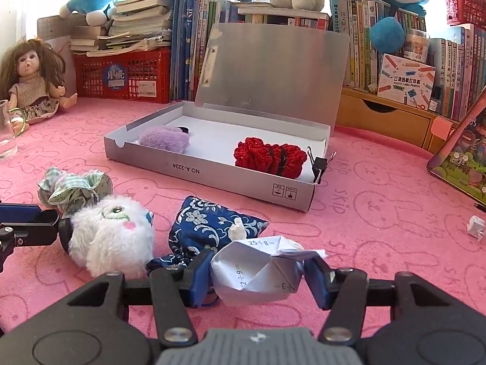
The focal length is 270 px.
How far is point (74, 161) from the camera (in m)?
0.350
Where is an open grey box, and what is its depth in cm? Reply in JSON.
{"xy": [211, 177], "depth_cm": 31.4}
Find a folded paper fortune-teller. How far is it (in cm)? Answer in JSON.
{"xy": [258, 272], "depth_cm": 12.2}
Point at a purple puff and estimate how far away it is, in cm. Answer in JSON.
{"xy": [165, 138], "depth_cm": 35.4}
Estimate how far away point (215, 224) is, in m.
0.217
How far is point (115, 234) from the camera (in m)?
0.182
